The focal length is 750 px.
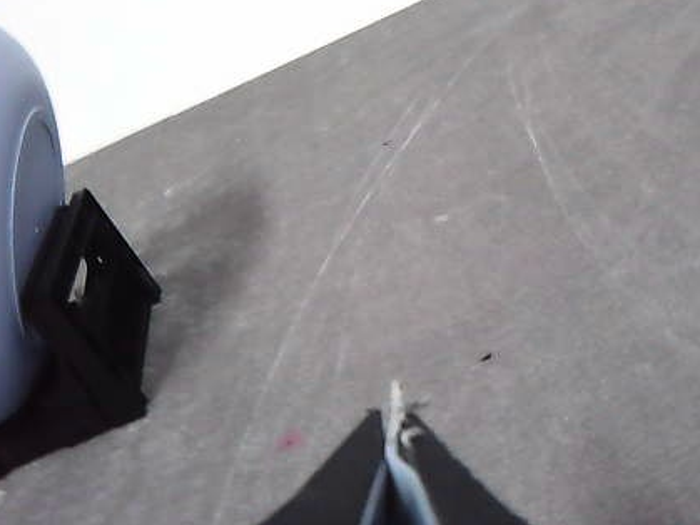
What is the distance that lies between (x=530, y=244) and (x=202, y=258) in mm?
225

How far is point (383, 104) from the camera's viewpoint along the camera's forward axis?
22.80 inches

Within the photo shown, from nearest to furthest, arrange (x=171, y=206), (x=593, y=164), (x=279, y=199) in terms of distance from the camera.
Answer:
(x=593, y=164), (x=279, y=199), (x=171, y=206)

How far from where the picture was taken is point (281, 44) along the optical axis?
2.528 feet

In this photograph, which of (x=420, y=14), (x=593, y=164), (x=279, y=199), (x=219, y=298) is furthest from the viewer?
(x=420, y=14)

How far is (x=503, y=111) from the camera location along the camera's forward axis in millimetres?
488

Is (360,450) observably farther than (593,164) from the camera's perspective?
No

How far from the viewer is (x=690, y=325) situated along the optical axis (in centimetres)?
27.7

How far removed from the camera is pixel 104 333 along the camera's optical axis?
1.259ft

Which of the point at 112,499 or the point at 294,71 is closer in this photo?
the point at 112,499

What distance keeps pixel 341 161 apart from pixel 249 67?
0.29 metres

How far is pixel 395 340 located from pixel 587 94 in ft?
0.72

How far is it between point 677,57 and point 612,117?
0.07 m

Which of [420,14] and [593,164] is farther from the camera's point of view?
[420,14]

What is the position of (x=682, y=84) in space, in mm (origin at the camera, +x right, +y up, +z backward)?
(188, 101, -422)

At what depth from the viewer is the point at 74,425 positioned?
37.5 centimetres

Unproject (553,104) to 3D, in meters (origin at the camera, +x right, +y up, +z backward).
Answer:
(0.127, 0.099, -0.467)

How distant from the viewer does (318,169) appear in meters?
0.53

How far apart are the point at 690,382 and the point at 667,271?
0.06 meters

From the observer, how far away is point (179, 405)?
1.220 ft

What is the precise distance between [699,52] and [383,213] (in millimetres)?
211

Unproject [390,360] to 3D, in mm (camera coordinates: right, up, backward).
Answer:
(18, -44, -334)

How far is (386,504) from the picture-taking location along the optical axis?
11.2 centimetres
